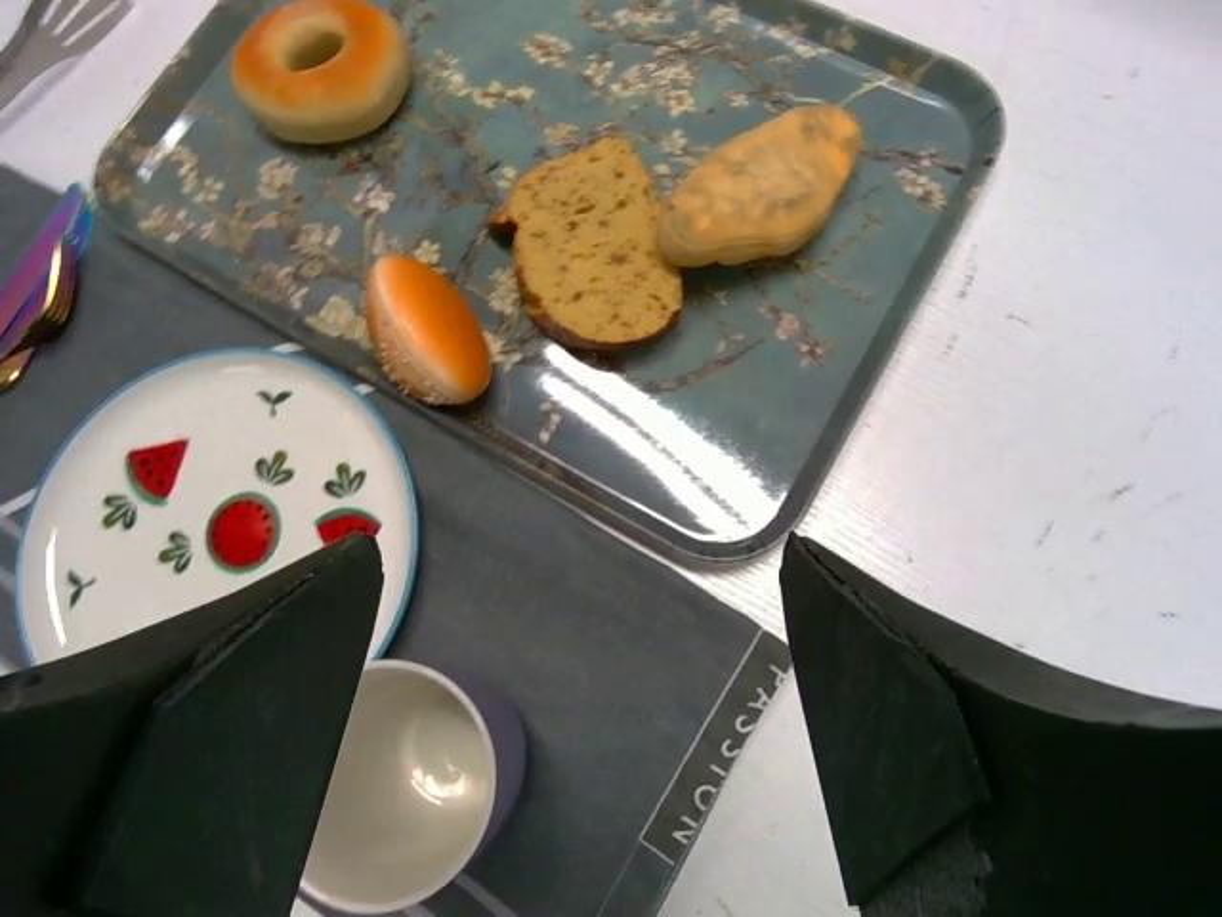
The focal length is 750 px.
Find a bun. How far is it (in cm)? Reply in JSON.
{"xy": [428, 329], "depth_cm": 35.0}
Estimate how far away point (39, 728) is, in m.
0.06
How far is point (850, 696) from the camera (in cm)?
11.1
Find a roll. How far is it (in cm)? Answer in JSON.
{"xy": [762, 182], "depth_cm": 35.8}
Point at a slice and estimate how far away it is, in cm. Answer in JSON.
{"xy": [587, 245], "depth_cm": 37.8}
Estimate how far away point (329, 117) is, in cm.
40.8
